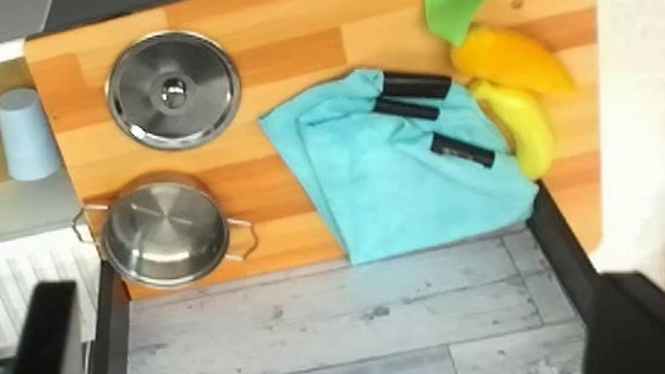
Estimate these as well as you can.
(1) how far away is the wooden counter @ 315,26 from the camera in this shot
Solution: It's about 67.8 centimeters away.
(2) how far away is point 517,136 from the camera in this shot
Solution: It's about 70.1 centimeters away.
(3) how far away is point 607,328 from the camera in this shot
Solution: It's about 16.4 centimeters away.
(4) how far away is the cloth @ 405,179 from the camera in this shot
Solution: It's about 72.4 centimeters away.
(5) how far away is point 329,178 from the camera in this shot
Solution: It's about 72.5 centimeters away.
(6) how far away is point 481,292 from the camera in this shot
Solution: It's about 70.8 centimeters away.
